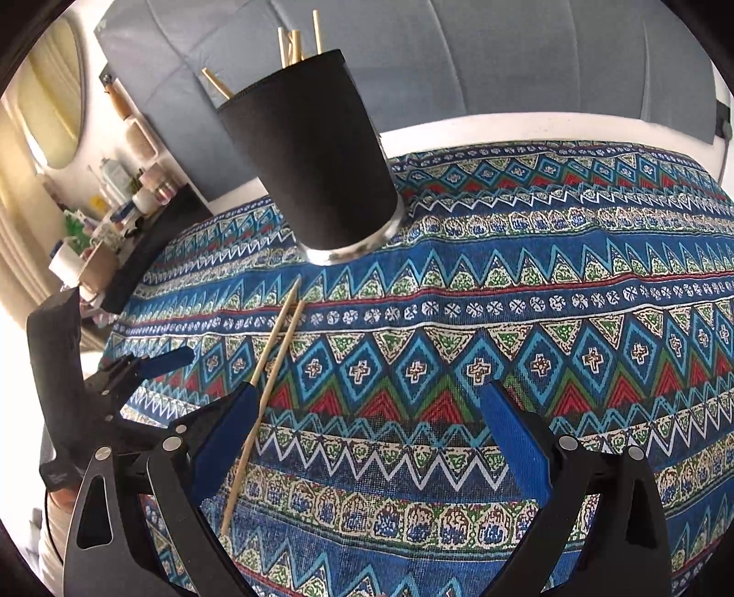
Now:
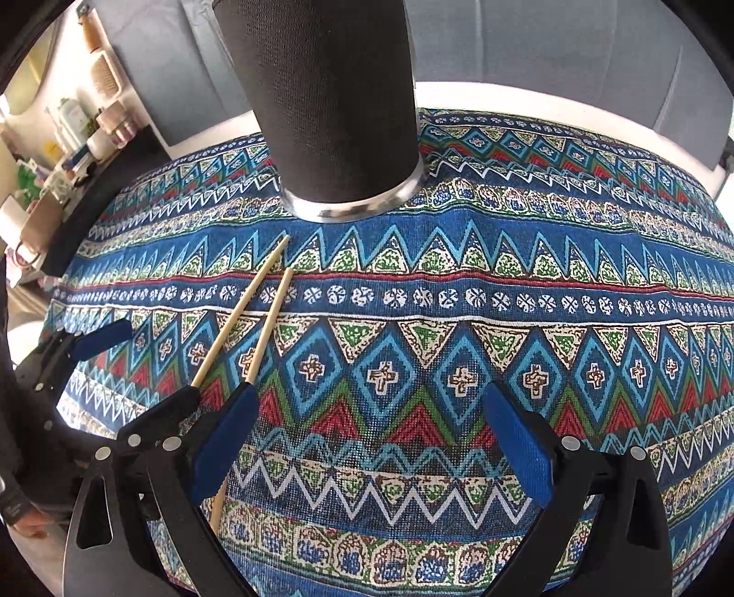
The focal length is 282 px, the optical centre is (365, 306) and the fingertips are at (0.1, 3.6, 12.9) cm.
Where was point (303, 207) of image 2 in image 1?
[313, 254]
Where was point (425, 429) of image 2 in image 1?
[386, 407]
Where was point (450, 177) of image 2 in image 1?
[422, 215]
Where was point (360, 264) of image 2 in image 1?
[350, 294]
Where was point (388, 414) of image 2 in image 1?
[361, 396]
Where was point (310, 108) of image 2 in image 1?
[303, 179]
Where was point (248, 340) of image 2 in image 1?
[272, 352]
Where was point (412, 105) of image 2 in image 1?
[384, 168]
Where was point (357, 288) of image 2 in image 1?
[347, 311]
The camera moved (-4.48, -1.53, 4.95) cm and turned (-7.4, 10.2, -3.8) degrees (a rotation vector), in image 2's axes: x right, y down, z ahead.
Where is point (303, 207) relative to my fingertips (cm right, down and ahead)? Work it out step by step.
Match in image 1: (313, 254)
Lens distortion: small
Without the rotation = (313, 254) rotated by (7.4, -10.2, 3.8) degrees = (261, 206)
Parallax in x = 261 - 303 = -42 px
Pixels from centre = 261 - 365 = -104 px
Depth = (focal length × move right - pixels from centre × move ahead) / parallax = (282 × (-4.48) - (-104) × 4.95) / (-42) = (-1263.36 - (-514.8)) / (-42) = -748.56 / (-42) = 17.8 cm
Right of the camera ≈ -4.1 cm
Down from the camera ≈ -6.6 cm
Offset = (right, down, depth) - fingertips = (-4.1, -6.6, 17.8) - (0.1, 3.6, 12.9) = (-4.2, -10.2, 4.9) cm
Is that point where the fingertips would close? no
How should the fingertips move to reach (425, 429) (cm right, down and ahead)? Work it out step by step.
Match in image 1: (386, 407)
Lens distortion: small
Without the rotation = (386, 407) rotated by (7.4, -10.2, 3.8) degrees = (330, 367)
Parallax in x = 330 - 425 = -95 px
Pixels from centre = 330 - 365 = -35 px
Depth = (focal length × move right - pixels from centre × move ahead) / parallax = (282 × (-4.48) - (-35) × 4.95) / (-95) = (-1263.36 - (-173.25)) / (-95) = -1090.11 / (-95) = 11.5 cm
Right of the camera ≈ 2.7 cm
Down from the camera ≈ 5.4 cm
Offset = (right, down, depth) - fingertips = (2.7, 5.4, 11.5) - (0.1, 3.6, 12.9) = (2.6, 1.8, -1.4) cm
Is that point where the fingertips would close? maybe
